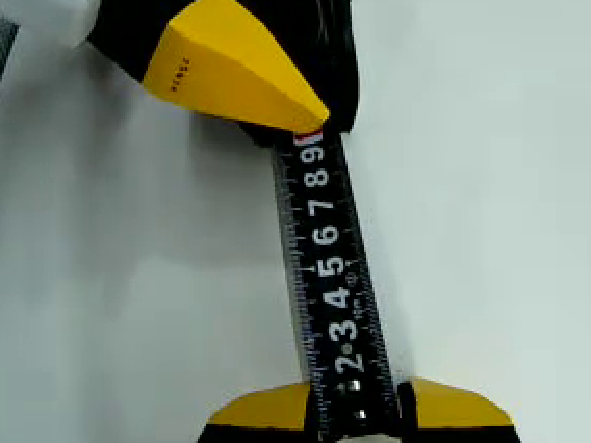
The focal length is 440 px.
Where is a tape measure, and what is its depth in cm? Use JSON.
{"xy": [336, 306], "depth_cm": 11.2}
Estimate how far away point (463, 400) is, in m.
0.089
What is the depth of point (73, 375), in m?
0.130
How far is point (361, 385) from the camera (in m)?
0.103
